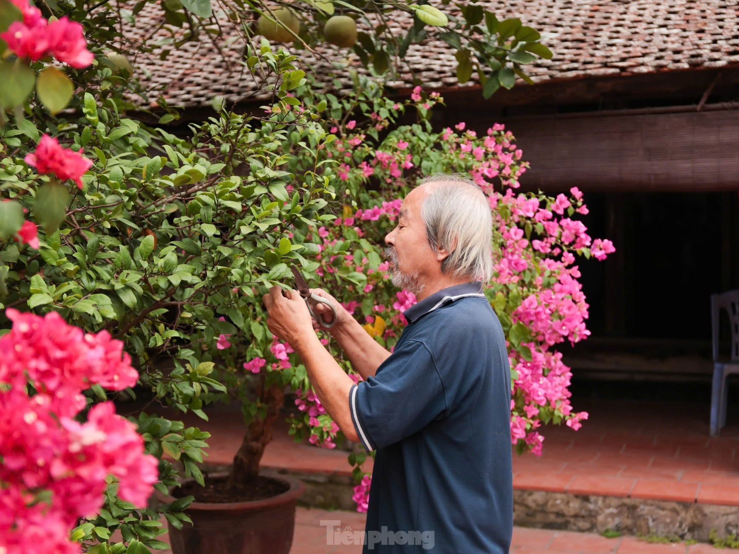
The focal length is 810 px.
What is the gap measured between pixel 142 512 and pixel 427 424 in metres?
1.05

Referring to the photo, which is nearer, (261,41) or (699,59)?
(261,41)

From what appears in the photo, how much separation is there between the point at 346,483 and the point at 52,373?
15.7 feet

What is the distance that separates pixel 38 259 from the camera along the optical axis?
2.21m

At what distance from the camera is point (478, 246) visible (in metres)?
1.96

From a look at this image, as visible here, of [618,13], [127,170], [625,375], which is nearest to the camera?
[127,170]

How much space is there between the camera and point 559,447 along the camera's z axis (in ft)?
20.5

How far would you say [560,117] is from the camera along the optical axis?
206 inches

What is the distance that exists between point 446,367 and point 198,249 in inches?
33.2

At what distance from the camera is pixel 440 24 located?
302cm

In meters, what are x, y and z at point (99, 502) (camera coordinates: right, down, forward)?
(-0.27, 0.23, 0.82)

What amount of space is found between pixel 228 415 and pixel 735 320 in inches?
178

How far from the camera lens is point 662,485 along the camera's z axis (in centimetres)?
505

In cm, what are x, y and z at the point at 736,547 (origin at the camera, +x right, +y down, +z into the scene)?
(211, 155, 464)

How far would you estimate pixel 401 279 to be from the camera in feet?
6.66

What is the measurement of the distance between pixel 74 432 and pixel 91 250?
1.41 metres

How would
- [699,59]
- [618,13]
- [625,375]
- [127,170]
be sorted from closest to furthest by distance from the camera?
[127,170], [699,59], [618,13], [625,375]

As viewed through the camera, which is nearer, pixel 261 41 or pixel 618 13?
pixel 261 41

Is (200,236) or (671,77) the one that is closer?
(200,236)

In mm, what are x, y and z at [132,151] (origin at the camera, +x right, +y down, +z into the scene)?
(-775, -411, 2664)

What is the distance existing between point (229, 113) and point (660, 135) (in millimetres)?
3344

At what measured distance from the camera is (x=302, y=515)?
5415mm

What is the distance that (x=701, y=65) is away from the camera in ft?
15.3
